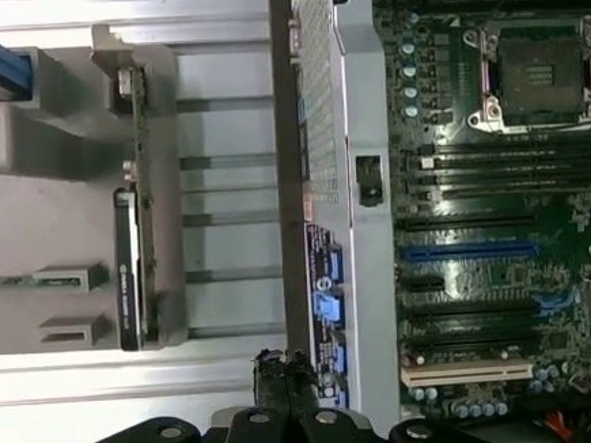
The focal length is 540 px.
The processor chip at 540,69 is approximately 57 mm in width.
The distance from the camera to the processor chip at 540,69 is 360 mm.
